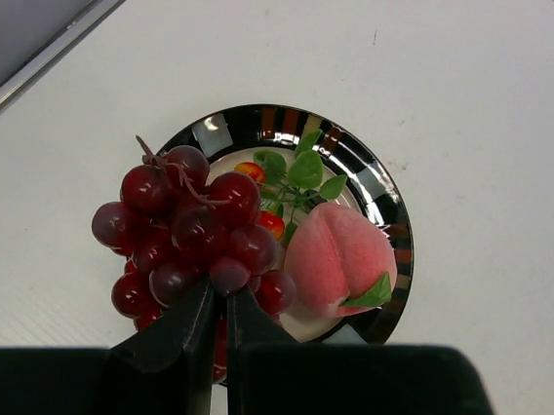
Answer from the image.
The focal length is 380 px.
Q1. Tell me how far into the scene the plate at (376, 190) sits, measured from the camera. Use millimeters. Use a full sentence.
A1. The distance from the camera to the plate at (376, 190) is 317 mm.

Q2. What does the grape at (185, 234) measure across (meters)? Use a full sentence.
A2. The physical width of the grape at (185, 234) comes out to 0.019 m.

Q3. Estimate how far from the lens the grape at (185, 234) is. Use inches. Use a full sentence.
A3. Measured from the camera, the grape at (185, 234) is 5.3 in away.

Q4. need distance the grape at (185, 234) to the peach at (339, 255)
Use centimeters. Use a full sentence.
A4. The 3D distance between the grape at (185, 234) and the peach at (339, 255) comes to 13.7 cm.

